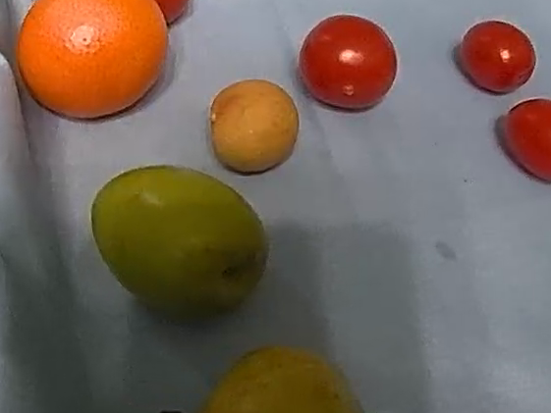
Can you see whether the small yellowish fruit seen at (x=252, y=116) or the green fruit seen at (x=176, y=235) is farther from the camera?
The small yellowish fruit is farther.
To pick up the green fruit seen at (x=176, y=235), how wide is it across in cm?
I'd estimate 4.1 cm.
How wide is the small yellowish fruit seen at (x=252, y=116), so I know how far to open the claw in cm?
Roughly 2.4 cm.
